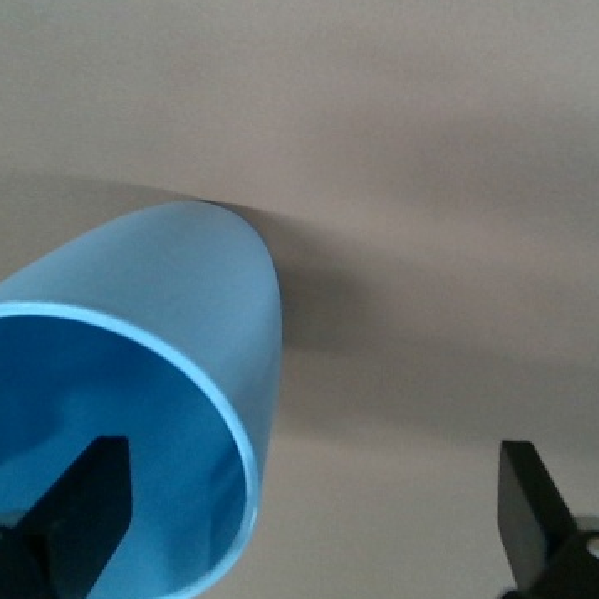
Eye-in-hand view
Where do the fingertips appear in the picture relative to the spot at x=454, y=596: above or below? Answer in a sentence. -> The fingertips appear above the spot at x=454, y=596 in the picture.
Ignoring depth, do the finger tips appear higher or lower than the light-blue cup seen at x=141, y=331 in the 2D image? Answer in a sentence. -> In the 2D image, the finger tips appear lower than the light-blue cup seen at x=141, y=331.
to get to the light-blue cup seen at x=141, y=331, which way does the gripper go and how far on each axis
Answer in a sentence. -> It's 31 mm left, 44 mm up and 39 mm back.
